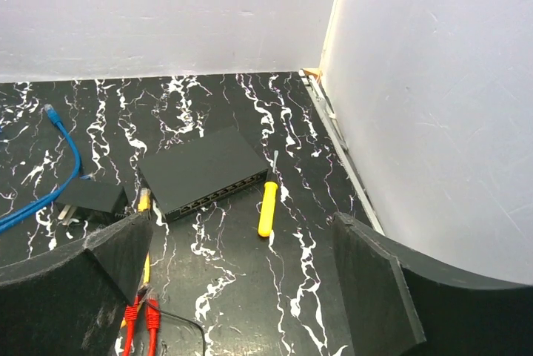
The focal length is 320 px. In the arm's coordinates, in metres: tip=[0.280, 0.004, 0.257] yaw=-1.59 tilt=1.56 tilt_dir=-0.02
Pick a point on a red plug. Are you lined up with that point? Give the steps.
Red plug: at (154, 315)
Spot straight below the gripper: (228, 345)
Gap right in the image ≈ -0.079 m
Gap up in the image ≈ 0.024 m
Image right, in the arm's axes = (cos(yaw), sin(yaw)) = (cos(-1.59), sin(-1.59)) = (-0.019, -1.000)
Image up, in the arm's axes = (-sin(yaw), cos(yaw)) = (1.000, -0.019)
Move = gap right × image right + gap up × image up = -0.079 × (-0.019, -1.000) + 0.024 × (1.000, -0.019) = (0.026, 0.079) m
New position = tip + move = (0.280, 0.004) + (0.026, 0.079) = (0.306, 0.083) m
Length of the move = √(0.026² + 0.079²) = 0.083 m
Lined up (within 0.02 m)? 0.083 ≥ 0.02, so no
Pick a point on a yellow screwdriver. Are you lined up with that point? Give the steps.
Yellow screwdriver: at (265, 228)
Spot straight below the gripper: (228, 345)
Gap right in the image ≈ 0.040 m
Gap up in the image ≈ 0.137 m
Image right, in the arm's axes = (cos(yaw), sin(yaw)) = (cos(-1.59), sin(-1.59)) = (-0.019, -1.000)
Image up, in the arm's axes = (-sin(yaw), cos(yaw)) = (1.000, -0.019)
Move = gap right × image right + gap up × image up = 0.040 × (-0.019, -1.000) + 0.137 × (1.000, -0.019) = (0.136, -0.043) m
New position = tip + move = (0.280, 0.004) + (0.136, -0.043) = (0.416, -0.039) m
Length of the move = √(0.136² + (-0.043)²) = 0.143 m
Lined up (within 0.02 m)? 0.143 ≥ 0.02, so no
